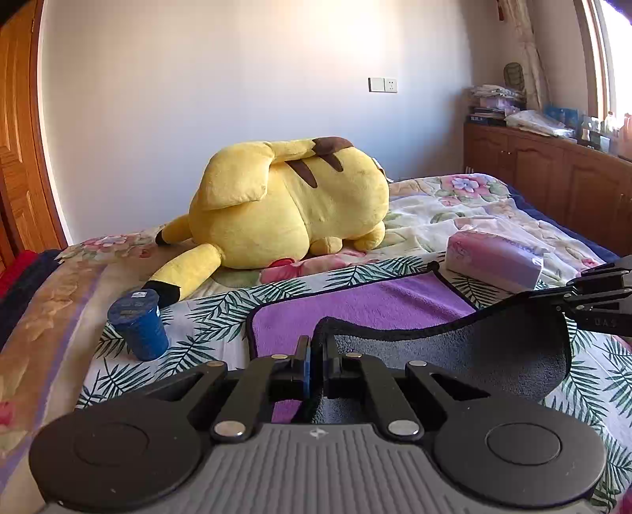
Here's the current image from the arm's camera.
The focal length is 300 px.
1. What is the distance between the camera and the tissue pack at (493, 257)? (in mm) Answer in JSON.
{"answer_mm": 379}
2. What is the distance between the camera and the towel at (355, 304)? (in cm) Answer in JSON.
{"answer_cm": 37.7}
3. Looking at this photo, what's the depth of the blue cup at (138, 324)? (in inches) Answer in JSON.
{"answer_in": 10.9}
